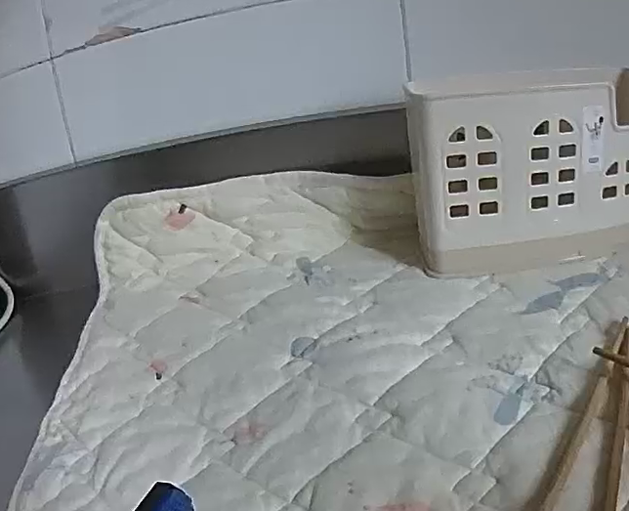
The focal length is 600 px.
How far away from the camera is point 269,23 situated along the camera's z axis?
50.4 centimetres

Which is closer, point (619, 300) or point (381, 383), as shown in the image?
point (381, 383)

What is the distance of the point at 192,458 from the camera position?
12.62 inches

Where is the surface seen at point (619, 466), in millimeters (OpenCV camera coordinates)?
(143, 100, 248)

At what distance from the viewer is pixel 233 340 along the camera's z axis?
0.425 metres

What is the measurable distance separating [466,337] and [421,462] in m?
0.115

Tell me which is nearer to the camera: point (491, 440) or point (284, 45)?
point (491, 440)

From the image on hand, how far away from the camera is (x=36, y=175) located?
56.7cm

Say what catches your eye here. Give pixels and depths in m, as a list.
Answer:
- cream utensil holder (530,195): 0.425 m
- cream quilted mat (335,430): 0.321 m

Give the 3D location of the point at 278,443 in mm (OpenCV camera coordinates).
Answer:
(-22, 102, 321)

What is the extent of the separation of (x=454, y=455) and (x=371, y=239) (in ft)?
0.884

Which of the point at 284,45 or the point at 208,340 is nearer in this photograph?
the point at 208,340

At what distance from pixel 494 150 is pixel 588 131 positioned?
0.074 m

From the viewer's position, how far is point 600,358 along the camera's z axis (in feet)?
1.079

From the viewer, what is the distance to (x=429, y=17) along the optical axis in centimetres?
49.1

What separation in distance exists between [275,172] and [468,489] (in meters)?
0.345

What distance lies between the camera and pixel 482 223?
1.433 feet

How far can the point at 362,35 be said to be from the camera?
1.651 feet
